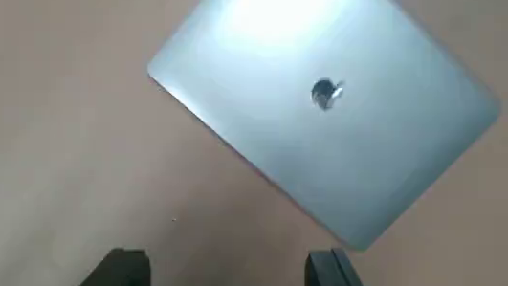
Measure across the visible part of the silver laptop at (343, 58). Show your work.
Real size ≈ 21.2 cm
Opposite edges: (247, 158), (395, 5)
Size in the image = √((395 − 247)² + (158 − 5)²) = 213 px
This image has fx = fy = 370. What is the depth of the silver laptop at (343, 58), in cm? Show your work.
Depth = focal length × real size / size in the image = 370 × 21.2 / 213 = 36.8 cm
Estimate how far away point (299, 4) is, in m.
0.359
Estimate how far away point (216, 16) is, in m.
0.362
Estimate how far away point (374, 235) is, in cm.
40.6
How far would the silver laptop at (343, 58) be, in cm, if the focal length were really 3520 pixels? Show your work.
Depth = focal length × real size / size in the image = 3520 × 21.2 / 213 = 350.3 cm
